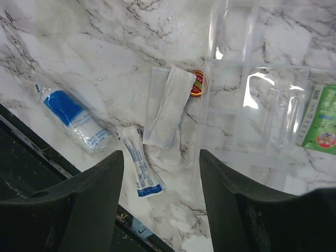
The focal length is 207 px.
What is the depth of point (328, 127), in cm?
17.5
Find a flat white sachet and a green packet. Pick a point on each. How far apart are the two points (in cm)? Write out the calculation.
Flat white sachet: pixel (168, 107), depth ≈ 21.0 cm
Green packet: pixel (321, 120), depth ≈ 17.6 cm
Difference across the image ≈ 13.3 cm
Depth difference = 21.0 − 17.6 = 3.4 cm
Straight-line distance = √(difference across the image² + depth difference²) = √(13.3² + 3.4²) = 13.7 cm
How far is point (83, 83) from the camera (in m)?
0.236
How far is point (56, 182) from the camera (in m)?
0.278
